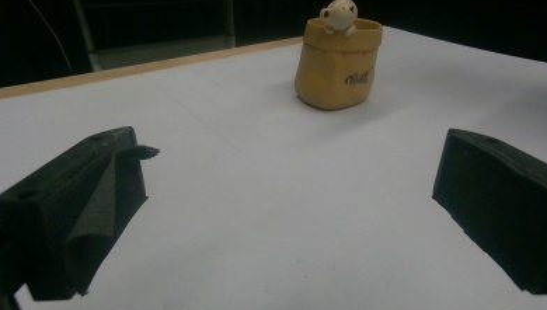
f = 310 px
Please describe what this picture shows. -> The picture shows two dark gripper fingers over a white table, on which stands a yellowish-brown container with a small pale animal-like figure at its rim.
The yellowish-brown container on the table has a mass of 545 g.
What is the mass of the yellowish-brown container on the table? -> The mass of the yellowish-brown container is 545 g.
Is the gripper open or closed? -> It is open.
Could you estimate how far point (469, 167) is from the camera? Use a full sentence. -> The camera sees point (469, 167) at a depth of 3.2 inches.
please estimate depth for the cup at (337, 65)
Use a full sentence. -> Seen from the camera, the cup at (337, 65) lies at a depth of 15.5 inches.
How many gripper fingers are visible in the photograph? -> Two gripper fingers are visible.
